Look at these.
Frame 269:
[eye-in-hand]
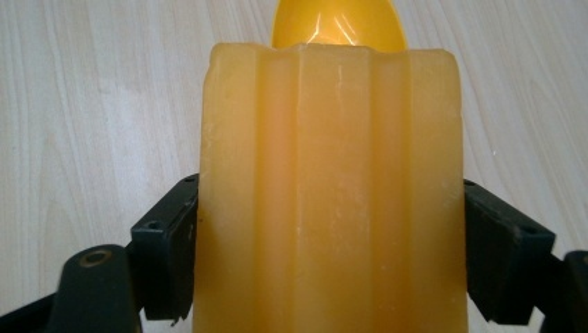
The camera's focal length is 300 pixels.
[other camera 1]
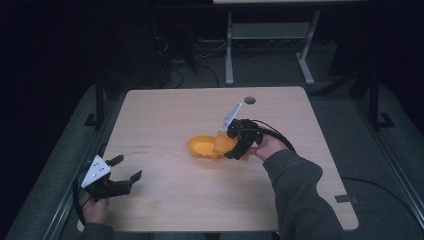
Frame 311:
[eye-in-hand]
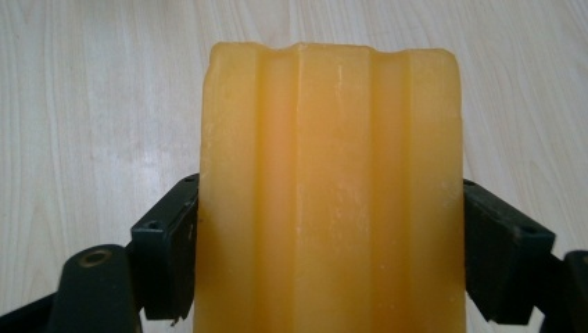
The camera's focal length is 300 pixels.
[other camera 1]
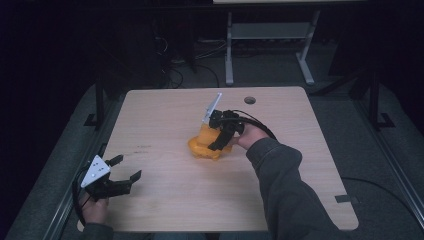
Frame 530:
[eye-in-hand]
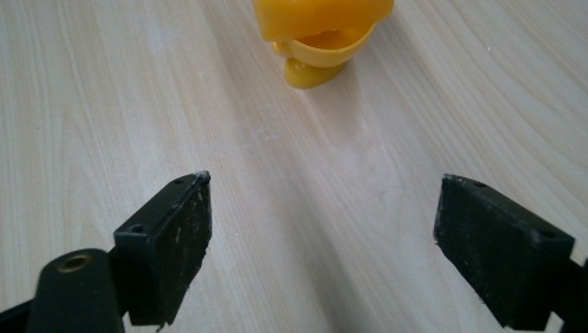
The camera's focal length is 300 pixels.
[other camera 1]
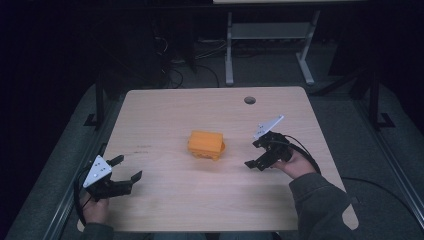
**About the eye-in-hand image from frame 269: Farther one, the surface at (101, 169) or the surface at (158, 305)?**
The surface at (101, 169)

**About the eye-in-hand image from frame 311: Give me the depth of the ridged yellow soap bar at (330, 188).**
2.9 in

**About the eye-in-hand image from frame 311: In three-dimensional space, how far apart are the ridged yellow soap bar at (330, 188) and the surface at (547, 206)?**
9.3 in

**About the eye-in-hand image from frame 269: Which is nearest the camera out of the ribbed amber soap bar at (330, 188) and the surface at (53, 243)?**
The ribbed amber soap bar at (330, 188)

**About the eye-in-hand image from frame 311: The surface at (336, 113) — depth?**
2.9 in

